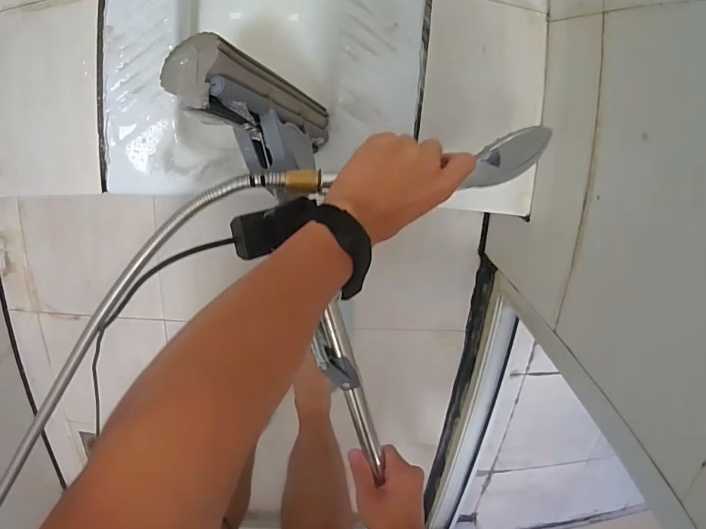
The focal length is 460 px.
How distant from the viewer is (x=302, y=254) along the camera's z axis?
270 millimetres

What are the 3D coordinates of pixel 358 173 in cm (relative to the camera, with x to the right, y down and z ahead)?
(0.5, -6.7, 33.7)

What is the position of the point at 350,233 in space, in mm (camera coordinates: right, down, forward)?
(-1, -20, 309)

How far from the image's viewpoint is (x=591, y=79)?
45.8 centimetres

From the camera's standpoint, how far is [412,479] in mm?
439

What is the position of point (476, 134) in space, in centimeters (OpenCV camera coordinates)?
(16.7, -17.3, 58.7)

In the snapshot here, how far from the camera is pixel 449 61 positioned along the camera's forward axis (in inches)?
21.83

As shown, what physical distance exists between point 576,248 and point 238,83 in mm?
412

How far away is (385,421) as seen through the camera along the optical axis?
3.147 ft

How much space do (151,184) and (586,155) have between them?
1.828 ft

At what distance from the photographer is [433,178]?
34.7cm

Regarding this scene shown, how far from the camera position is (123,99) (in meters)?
0.533

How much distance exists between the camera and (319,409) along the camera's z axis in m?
0.739

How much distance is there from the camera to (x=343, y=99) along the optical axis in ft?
1.858
